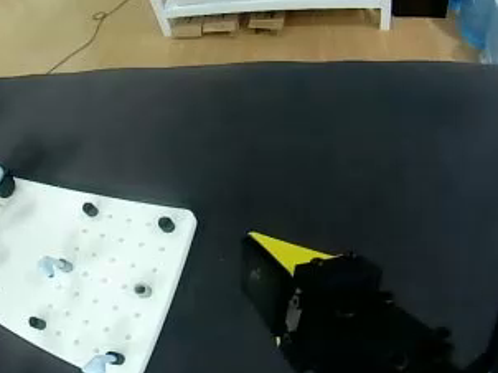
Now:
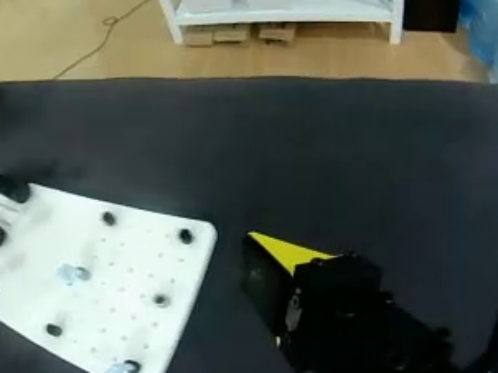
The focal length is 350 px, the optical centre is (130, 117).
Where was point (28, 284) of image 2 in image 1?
[12, 278]
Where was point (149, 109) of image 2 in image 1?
[131, 99]
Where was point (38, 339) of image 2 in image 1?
[22, 332]
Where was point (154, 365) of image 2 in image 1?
[136, 356]
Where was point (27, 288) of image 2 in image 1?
[10, 281]
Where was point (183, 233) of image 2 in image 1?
[164, 221]
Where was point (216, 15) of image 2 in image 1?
[204, 6]
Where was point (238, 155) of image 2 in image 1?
[220, 142]
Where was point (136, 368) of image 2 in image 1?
[118, 360]
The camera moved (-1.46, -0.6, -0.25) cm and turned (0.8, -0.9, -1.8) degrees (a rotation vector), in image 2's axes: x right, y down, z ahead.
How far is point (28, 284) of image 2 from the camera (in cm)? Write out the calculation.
Match in image 1: (12, 278)
Lens distortion: too large to triangulate
Depth ≈ 30.7 cm
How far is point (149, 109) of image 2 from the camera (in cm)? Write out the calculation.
Match in image 1: (131, 99)
Lens distortion: small
With the camera's turn undone = (131, 99) rotated by (-0.8, 0.9, 1.8) degrees = (137, 104)
Disparity in x = 137 − 149 = -12 px
Pixels from centre = 137 − 130 = 7 px
Depth = (focal length × move right − pixels from centre × move ahead) / disparity = (350 × (-1.46) − 7 × (-0.25)) / (-12) = (-511 − (-1.75)) / (-12) = -509.25 / (-12) = 42.4 cm
